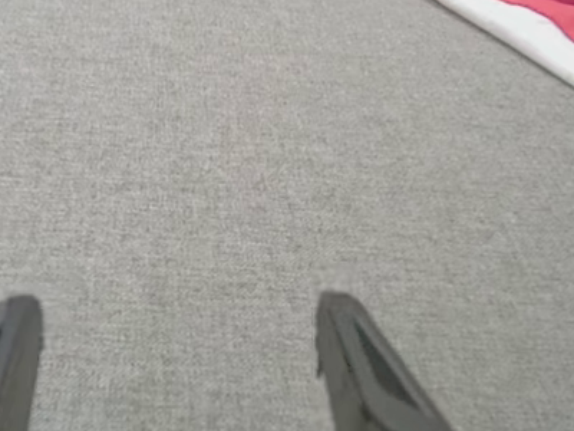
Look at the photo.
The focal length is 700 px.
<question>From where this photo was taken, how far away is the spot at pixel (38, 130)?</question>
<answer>7.9 in</answer>
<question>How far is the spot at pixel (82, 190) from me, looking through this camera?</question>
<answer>7.2 in</answer>
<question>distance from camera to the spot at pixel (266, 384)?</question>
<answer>5.9 in</answer>
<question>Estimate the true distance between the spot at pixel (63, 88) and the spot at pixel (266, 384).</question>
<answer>4.9 in</answer>
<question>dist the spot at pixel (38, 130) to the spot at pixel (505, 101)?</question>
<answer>6.3 in</answer>
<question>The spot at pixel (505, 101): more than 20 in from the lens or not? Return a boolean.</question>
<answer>False</answer>
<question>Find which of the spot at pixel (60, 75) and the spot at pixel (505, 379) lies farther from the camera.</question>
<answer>The spot at pixel (60, 75)</answer>
